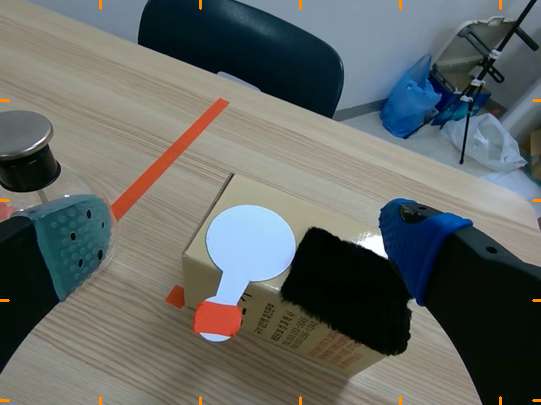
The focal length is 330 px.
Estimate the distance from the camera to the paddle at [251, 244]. ~26.6 cm.
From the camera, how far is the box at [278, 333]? ~29.5 cm.
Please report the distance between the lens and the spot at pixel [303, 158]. ~50.5 cm.
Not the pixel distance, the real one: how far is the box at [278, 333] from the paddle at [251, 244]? ~9.2 cm.
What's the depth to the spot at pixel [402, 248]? ~10.3 cm.
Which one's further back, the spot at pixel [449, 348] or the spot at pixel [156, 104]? The spot at pixel [156, 104].
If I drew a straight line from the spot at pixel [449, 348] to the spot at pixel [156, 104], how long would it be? ~51.9 cm.
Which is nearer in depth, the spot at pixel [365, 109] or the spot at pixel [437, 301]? The spot at pixel [437, 301].
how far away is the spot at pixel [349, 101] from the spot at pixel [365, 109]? ~18.1 cm.
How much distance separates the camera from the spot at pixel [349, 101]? ~173.7 cm.
